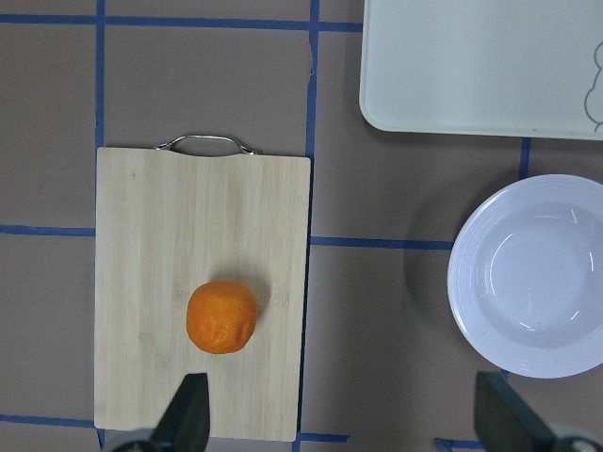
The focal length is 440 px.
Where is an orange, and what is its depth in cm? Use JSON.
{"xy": [222, 306], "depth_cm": 43.3}
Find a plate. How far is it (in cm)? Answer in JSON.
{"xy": [526, 264], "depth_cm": 49.4}
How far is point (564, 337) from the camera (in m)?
0.49
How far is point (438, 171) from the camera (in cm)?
49.2
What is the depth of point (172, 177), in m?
0.48
